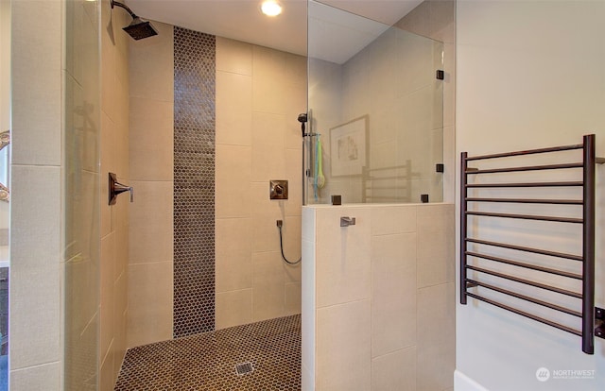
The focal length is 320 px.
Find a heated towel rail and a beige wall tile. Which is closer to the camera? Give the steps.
Heated towel rail: at (509, 266), depth ≈ 145.9 cm
Beige wall tile: at (34, 265), depth ≈ 86.0 cm
Comparison: 86.0 < 145.9
Closer to the camera: beige wall tile
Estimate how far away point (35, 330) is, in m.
0.86
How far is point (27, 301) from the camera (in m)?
0.86
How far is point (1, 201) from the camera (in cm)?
84.5
